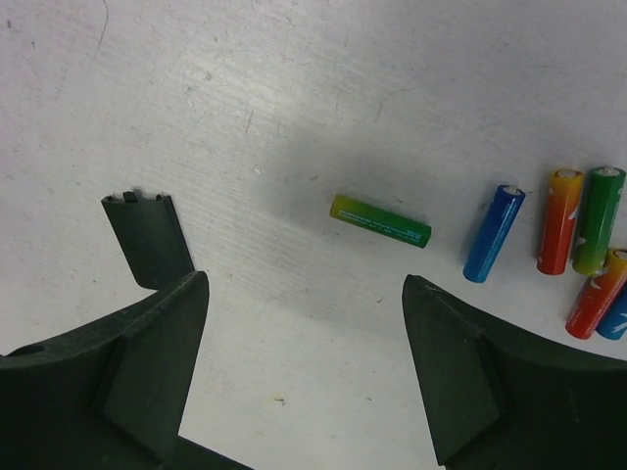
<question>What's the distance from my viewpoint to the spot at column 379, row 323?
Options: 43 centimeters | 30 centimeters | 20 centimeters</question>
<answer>20 centimeters</answer>
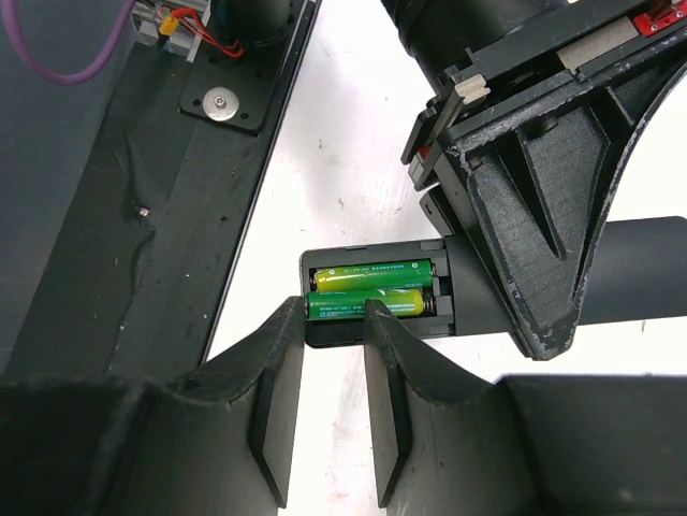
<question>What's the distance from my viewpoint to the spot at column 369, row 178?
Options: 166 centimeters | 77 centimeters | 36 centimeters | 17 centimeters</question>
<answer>36 centimeters</answer>
